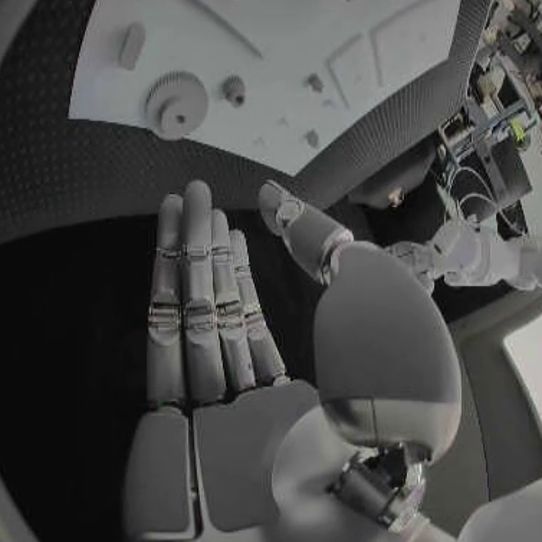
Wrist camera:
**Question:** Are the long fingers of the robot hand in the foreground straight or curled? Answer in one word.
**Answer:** Straight

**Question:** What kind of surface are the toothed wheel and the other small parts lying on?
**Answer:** They are lying on a flat, pale surface with a dark textured area around it.

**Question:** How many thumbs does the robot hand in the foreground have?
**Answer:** The robot hand in the foreground has one thumb.

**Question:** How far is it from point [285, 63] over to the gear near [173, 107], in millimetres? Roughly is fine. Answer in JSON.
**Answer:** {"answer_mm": 119}

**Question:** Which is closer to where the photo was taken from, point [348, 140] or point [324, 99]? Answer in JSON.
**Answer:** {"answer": "point [324, 99]"}

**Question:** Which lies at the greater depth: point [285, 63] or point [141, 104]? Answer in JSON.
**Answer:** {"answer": "point [285, 63]"}

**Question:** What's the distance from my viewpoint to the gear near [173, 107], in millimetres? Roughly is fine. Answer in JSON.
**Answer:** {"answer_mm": 135}

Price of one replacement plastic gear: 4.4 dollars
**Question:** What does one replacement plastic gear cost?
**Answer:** One replacement plastic gear costs 4.4 dollars.

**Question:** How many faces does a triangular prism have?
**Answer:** A triangular prism has five faces.

